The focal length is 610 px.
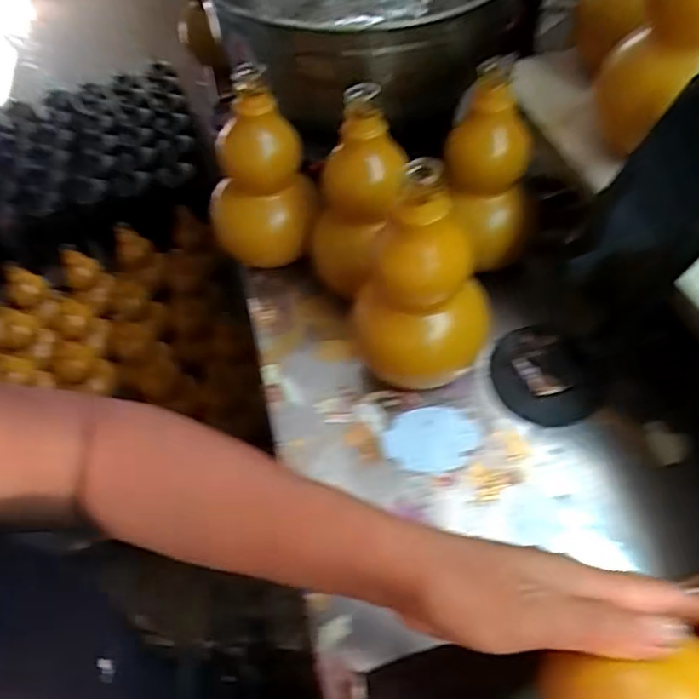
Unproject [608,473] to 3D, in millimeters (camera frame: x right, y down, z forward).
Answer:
(183, 88, 432)

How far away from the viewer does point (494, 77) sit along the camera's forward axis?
17.80 inches

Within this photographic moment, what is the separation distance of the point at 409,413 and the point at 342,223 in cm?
16.1

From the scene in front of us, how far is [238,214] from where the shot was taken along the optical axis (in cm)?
54.2

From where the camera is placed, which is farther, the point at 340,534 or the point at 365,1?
the point at 365,1

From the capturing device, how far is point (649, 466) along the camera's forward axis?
1.423 feet

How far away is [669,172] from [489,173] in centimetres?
15.3

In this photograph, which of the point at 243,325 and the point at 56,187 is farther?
the point at 56,187

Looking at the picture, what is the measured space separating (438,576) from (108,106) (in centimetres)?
151.0

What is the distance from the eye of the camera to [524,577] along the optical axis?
26.6 cm

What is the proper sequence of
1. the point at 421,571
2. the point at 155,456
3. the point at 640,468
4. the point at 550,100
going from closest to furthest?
the point at 421,571, the point at 155,456, the point at 640,468, the point at 550,100

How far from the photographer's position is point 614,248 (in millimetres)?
399

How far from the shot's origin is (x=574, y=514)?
41.9 centimetres

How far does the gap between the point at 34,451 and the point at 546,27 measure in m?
0.829

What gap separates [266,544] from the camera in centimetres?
31.6

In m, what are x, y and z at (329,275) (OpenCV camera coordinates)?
(-0.018, -0.066, 0.538)

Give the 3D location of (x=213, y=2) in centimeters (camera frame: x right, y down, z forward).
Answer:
(-11.7, -29.8, 51.8)

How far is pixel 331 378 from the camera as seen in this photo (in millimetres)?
492

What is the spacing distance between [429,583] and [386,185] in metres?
0.289

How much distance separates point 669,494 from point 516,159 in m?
0.274

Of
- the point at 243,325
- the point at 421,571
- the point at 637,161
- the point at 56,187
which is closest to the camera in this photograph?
the point at 421,571

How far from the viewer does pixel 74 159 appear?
128.2cm

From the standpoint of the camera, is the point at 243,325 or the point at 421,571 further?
the point at 243,325
